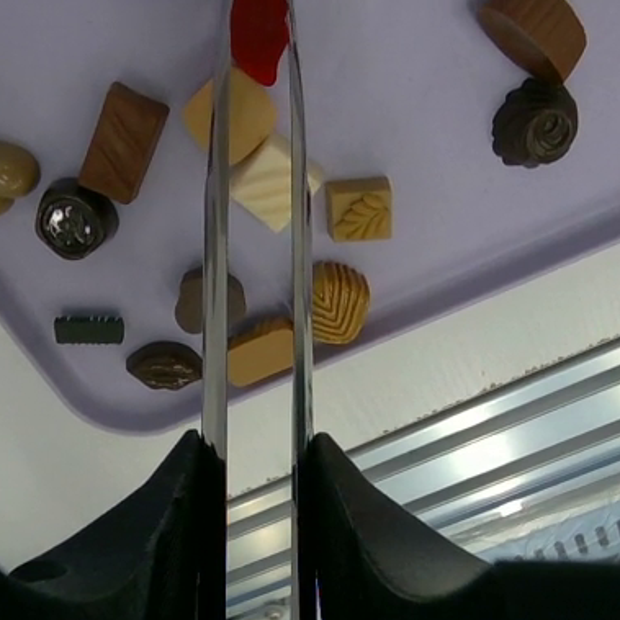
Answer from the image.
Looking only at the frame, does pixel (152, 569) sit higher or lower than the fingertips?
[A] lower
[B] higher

[A]

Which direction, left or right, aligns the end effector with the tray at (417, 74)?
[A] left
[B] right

[B]

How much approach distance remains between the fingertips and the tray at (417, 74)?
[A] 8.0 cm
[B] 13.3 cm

[B]

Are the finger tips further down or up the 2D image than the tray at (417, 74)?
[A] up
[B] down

[B]

